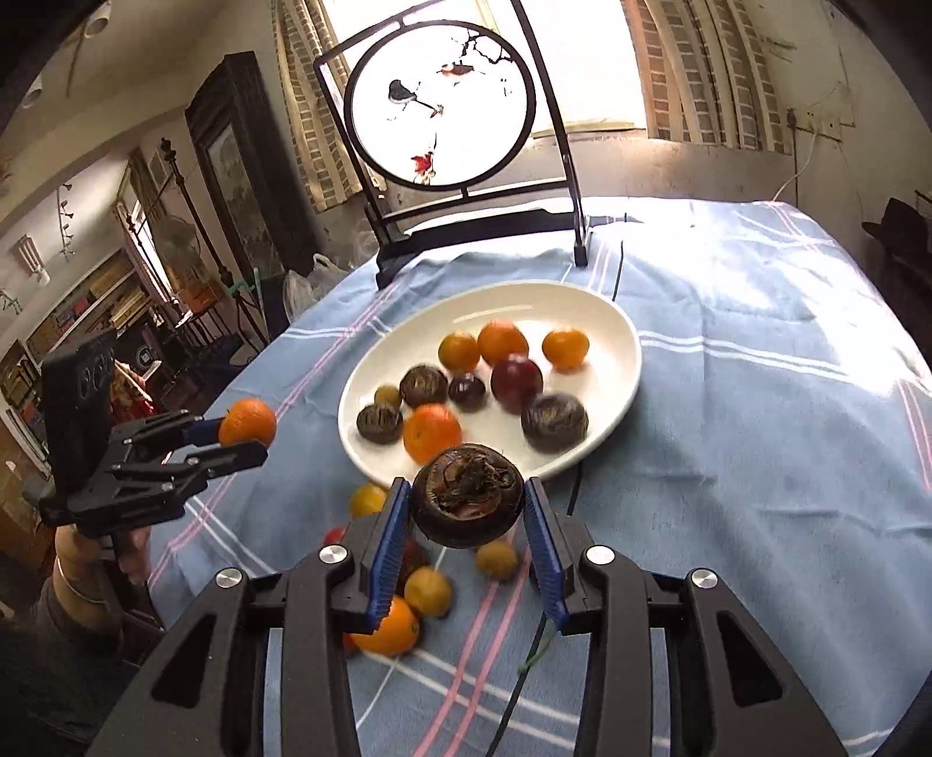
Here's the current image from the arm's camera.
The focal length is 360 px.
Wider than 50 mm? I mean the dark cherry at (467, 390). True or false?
False
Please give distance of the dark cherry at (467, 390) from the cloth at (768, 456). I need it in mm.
231 mm
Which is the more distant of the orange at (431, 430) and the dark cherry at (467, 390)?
The dark cherry
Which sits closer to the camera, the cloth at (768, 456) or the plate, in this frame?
The cloth
